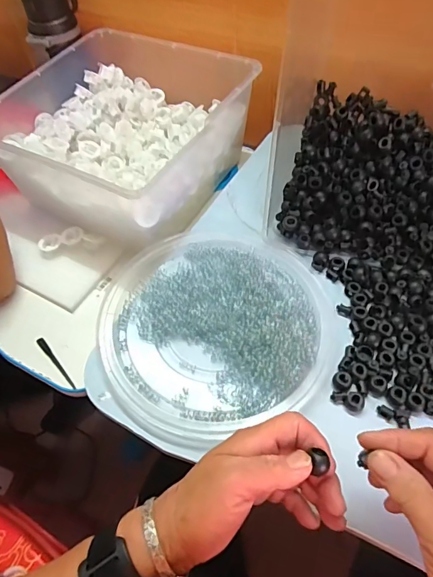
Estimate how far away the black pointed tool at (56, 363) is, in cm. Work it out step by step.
Edges: (38, 338), (76, 389)
Real size parallel to the image plane ≈ 7.6 cm
Size in pixels = sqrt((76 - 38)^2 + (389 - 338)^2) = 64 px
Focal length ≈ 430 px
Depth = focal length * real size / size in pixels = 430 * 7.6 / 64 = 51.1 cm
